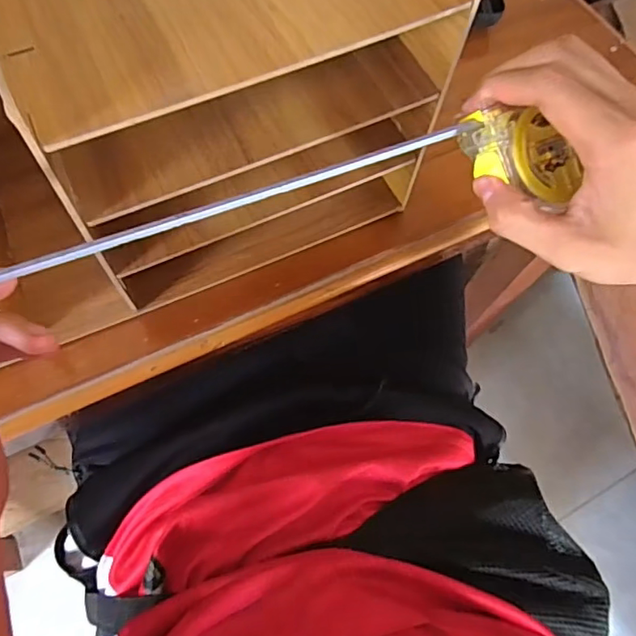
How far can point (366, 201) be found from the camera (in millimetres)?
445

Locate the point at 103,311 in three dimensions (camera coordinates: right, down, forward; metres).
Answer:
(-0.169, -0.007, 0.411)

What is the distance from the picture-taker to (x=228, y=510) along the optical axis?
401 mm

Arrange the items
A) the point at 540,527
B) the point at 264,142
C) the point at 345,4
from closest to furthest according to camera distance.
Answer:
the point at 345,4 < the point at 264,142 < the point at 540,527

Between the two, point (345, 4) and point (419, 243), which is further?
point (419, 243)

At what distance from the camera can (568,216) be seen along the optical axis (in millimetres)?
269

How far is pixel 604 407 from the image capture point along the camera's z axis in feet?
3.57

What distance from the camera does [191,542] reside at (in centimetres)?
39.5

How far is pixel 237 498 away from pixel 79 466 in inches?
6.32

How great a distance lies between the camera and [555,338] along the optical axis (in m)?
1.12

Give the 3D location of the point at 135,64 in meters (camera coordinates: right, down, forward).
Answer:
(-0.090, -0.124, 0.249)

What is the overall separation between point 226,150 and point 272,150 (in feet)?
0.09

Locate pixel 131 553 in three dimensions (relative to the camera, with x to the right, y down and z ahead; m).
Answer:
(-0.143, 0.175, 0.412)

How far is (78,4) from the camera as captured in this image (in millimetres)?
262

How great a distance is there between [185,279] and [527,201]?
0.25 m

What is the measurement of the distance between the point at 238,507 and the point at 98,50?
0.31 m

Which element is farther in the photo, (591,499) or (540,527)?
(591,499)

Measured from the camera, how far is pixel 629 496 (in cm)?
103.3

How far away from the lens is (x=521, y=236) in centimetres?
27.0

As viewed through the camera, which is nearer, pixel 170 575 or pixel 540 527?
pixel 170 575

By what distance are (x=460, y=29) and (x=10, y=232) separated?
367mm

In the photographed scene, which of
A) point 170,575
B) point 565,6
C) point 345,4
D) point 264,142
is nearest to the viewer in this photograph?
point 345,4

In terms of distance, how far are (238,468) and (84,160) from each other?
251 millimetres
